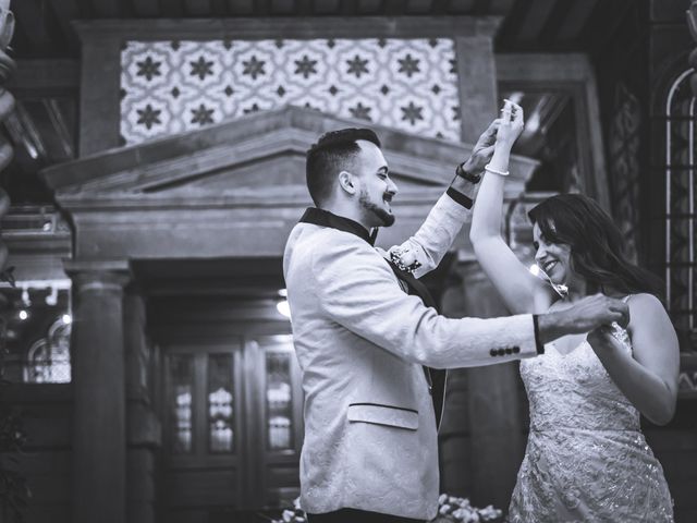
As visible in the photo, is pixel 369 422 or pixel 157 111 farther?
pixel 157 111

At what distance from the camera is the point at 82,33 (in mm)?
10555

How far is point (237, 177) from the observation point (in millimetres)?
9398

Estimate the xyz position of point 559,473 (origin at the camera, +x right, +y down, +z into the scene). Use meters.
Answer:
(0.69, 0.70, 3.29)

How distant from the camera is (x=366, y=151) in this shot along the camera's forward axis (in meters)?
3.43

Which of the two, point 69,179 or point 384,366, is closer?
point 384,366

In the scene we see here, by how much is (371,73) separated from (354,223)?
7.60 m

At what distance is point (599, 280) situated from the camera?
11.0 feet

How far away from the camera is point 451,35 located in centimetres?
1089

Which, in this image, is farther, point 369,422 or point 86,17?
point 86,17

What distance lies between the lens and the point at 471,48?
10.8 metres

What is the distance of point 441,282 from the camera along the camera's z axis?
10336 millimetres

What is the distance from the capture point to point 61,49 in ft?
36.4

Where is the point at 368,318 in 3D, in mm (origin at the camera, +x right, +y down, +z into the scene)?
(58, 164, 2859)

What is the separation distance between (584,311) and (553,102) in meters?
10.9

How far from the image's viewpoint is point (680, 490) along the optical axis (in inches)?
360

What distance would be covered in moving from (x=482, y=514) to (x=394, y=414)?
406cm

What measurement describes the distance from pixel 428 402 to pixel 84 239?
6.71 m

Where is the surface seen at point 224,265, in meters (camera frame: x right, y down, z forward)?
(-1.20, 0.04, 9.66)

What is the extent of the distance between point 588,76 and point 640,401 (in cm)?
910

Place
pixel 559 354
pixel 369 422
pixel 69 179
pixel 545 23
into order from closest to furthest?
pixel 369 422
pixel 559 354
pixel 69 179
pixel 545 23

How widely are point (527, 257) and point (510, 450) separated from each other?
2281 mm

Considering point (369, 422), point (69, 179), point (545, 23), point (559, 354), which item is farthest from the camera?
point (545, 23)
